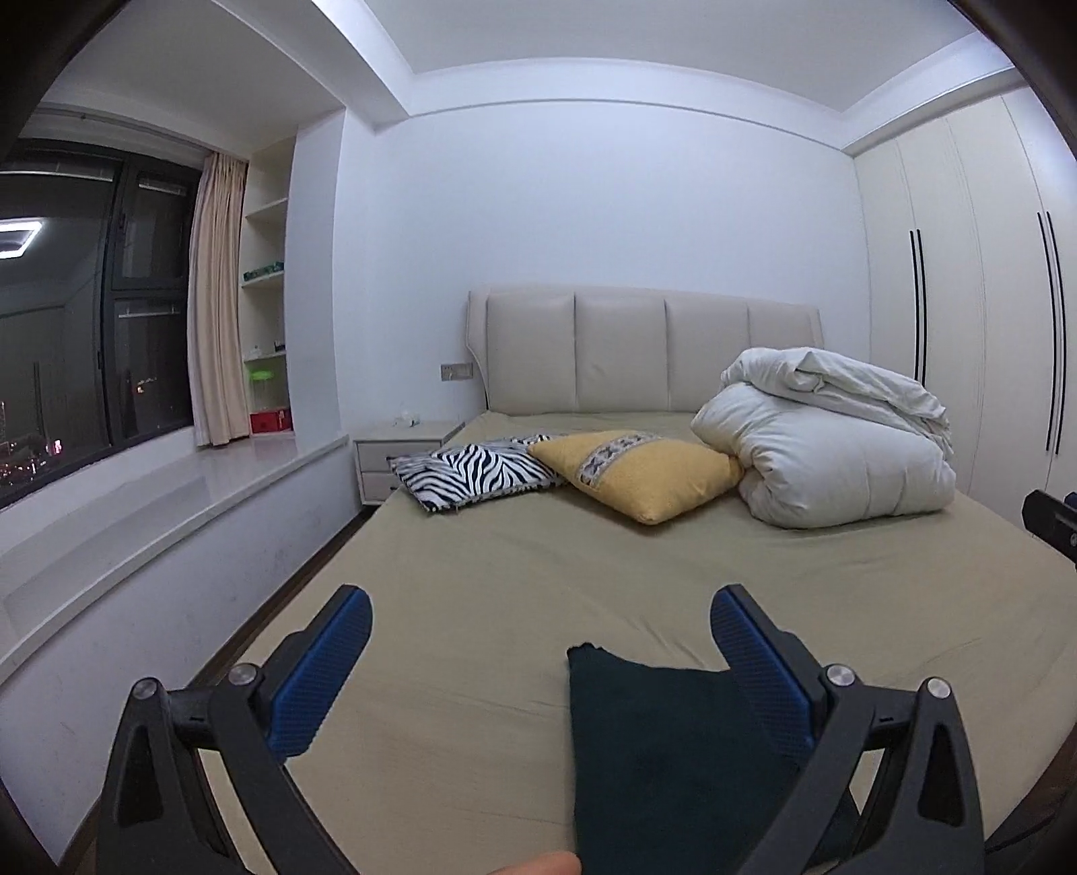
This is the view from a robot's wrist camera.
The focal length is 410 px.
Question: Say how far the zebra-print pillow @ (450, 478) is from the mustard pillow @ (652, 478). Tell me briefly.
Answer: About 41 cm apart.

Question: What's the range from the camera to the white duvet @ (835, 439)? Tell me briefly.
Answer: I'd estimate 64 cm.

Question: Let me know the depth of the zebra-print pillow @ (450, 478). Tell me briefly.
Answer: The camera is 85 cm from the zebra-print pillow @ (450, 478).

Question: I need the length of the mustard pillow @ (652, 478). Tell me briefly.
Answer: Probably 44 cm.

